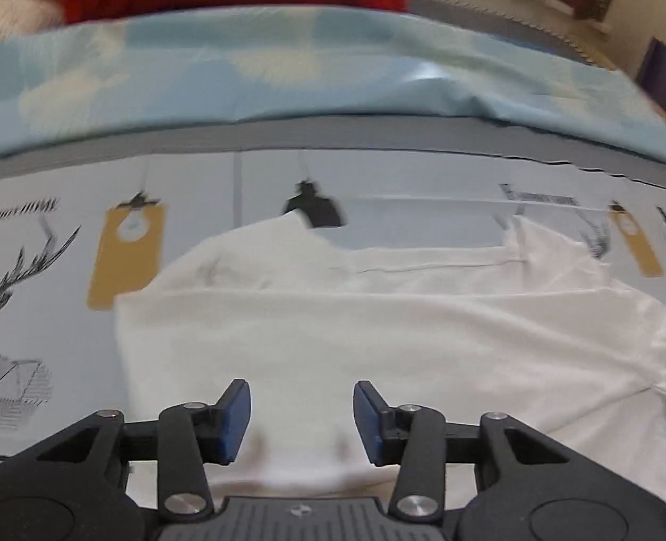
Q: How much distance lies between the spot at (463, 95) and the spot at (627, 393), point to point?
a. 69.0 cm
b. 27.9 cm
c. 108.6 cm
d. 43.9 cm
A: d.
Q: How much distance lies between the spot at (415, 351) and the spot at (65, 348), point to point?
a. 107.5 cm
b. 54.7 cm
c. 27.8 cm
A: c.
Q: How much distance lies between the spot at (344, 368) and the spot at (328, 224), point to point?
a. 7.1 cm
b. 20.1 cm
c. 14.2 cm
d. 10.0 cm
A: c.
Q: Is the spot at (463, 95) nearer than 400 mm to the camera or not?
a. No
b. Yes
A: a.
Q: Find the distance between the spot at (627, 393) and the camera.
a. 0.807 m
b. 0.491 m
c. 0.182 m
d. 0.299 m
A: d.
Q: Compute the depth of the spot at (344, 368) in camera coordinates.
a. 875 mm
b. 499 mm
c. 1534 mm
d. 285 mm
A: d.
